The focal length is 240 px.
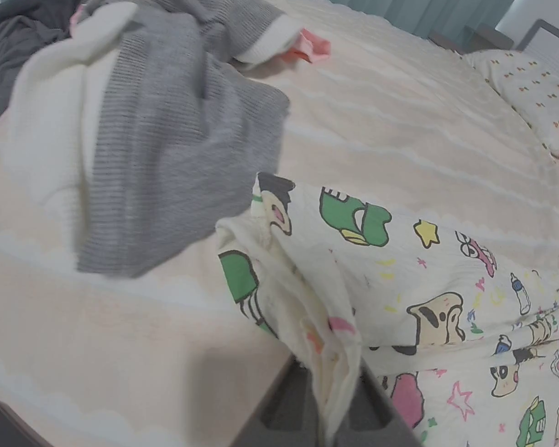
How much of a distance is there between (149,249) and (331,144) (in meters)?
0.163

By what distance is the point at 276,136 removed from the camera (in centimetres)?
17.4

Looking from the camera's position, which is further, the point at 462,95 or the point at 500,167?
the point at 462,95

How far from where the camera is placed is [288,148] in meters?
0.188

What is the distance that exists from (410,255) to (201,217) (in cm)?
12.1

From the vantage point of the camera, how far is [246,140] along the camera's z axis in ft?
0.521

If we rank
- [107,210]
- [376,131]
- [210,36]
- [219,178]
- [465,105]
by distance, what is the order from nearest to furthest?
[107,210] → [219,178] → [210,36] → [376,131] → [465,105]

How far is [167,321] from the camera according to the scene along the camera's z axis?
0.377 ft

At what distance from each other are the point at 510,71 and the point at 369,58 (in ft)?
2.791

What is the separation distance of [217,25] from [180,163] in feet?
0.527

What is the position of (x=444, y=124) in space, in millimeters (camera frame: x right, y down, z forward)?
(236, -146, 274)

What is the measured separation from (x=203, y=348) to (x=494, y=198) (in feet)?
1.080

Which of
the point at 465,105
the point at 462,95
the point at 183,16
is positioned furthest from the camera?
the point at 462,95

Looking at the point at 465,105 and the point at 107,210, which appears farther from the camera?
the point at 465,105

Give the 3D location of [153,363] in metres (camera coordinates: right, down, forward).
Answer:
(-0.065, 0.069, 0.103)

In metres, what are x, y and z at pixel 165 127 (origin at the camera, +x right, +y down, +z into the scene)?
(-0.065, -0.052, 0.124)

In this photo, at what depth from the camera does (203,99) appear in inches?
6.17

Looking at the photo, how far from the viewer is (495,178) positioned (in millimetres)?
239

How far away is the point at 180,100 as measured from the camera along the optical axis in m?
0.128

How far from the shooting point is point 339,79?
0.281 metres

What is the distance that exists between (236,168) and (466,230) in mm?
201

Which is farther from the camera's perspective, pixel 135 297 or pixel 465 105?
pixel 465 105

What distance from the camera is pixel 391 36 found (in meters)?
0.572
